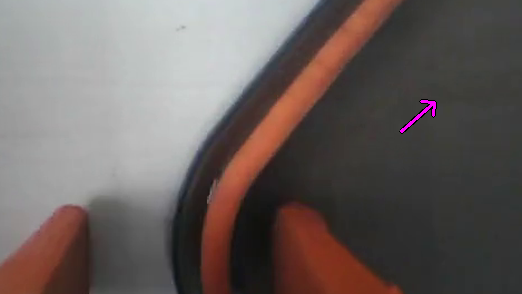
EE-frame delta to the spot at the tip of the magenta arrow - 6.0 centimeters right, 2.5 centimeters up and 2.2 centimeters forward
